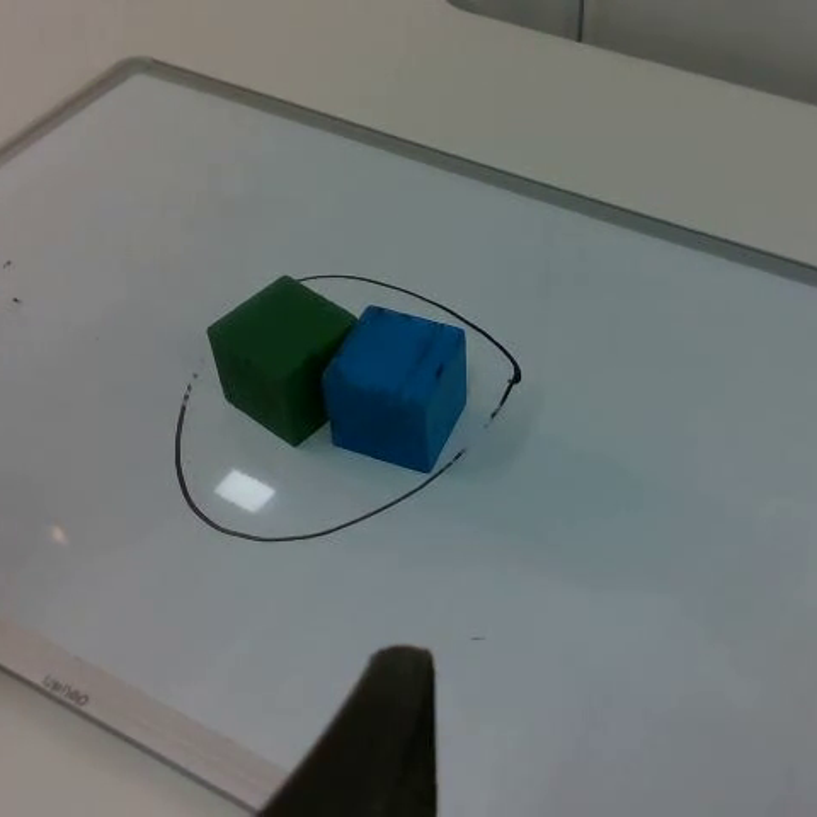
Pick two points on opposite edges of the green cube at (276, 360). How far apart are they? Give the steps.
Physical size ≈ 6.5 cm
Opposite edges: (243, 411), (319, 296)
Size in the image = √((319 − 243)² + (411 − 296)²) = 138 px
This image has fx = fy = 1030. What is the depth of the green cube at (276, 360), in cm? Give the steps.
Depth = focal length × physical size ÷ size in the image = 1030 × 6.5 ÷ 138 = 48.5 cm
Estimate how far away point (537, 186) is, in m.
0.614
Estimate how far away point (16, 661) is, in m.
0.416
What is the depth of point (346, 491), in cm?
46.8
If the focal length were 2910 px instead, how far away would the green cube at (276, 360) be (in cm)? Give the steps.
Depth = focal length × physical size ÷ size in the image = 2910 × 6.5 ÷ 138 = 137.1 cm
